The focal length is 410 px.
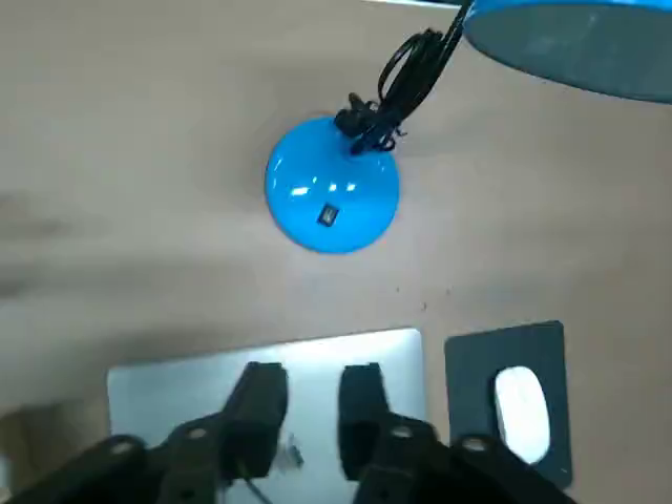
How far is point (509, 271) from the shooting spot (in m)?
0.476

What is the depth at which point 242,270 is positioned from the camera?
15.57 inches

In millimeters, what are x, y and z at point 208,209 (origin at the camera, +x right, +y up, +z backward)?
(-125, 45, -387)

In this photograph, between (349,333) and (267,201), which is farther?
(349,333)

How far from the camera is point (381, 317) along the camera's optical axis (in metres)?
0.434

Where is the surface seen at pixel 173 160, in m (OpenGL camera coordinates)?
(-0.155, 0.090, -0.379)

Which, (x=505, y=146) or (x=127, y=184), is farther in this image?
(x=505, y=146)

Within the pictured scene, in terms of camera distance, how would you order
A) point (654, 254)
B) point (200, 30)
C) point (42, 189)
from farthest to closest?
point (654, 254)
point (200, 30)
point (42, 189)

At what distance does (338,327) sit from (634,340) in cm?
40.3

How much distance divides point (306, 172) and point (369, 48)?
15.4 cm

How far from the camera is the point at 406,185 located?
1.449ft

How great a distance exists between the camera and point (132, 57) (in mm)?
370

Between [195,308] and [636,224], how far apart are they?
0.553m

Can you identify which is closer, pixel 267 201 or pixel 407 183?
pixel 267 201

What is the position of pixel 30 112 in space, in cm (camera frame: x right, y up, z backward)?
(-26.7, 12.4, -34.9)

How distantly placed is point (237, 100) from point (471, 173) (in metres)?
0.266

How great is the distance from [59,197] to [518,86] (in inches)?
19.65

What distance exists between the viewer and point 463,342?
460 millimetres

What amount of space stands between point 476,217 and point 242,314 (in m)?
0.279

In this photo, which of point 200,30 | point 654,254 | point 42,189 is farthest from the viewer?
point 654,254

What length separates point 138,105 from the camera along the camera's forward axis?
371 mm

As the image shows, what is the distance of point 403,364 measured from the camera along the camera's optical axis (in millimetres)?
434

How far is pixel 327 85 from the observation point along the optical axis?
41.8 cm
